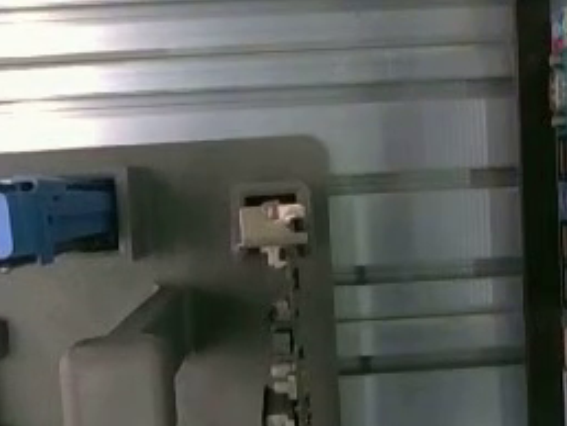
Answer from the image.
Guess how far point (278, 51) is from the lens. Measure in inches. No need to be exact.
About 15 in from the camera.
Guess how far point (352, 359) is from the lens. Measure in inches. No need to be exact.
About 15 in from the camera.
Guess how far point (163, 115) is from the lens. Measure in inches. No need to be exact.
About 15 in from the camera.
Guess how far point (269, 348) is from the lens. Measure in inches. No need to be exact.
About 15 in from the camera.
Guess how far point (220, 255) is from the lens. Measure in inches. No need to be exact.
About 15 in from the camera.
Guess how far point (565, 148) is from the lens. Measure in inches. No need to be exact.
About 14 in from the camera.
